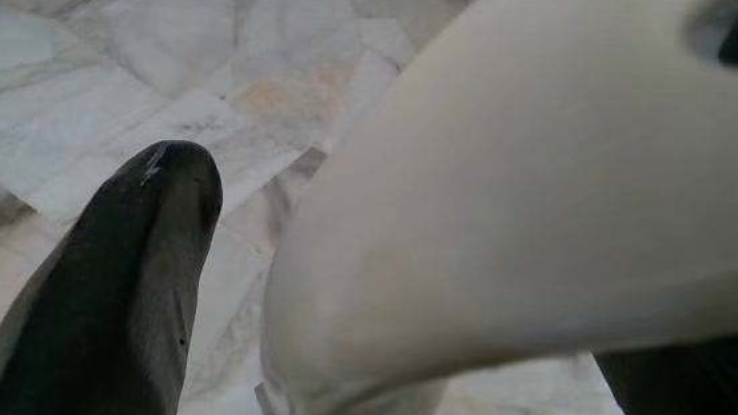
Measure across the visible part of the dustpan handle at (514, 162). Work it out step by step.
Actual size ≈ 3.9 cm
Edges: (459, 16), (585, 349)
Size in the image = sqrt((585 - 459)^2 + (349 - 16)^2) = 356 px
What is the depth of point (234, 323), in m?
0.796
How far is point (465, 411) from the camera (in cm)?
70.8
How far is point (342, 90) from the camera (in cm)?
113.8
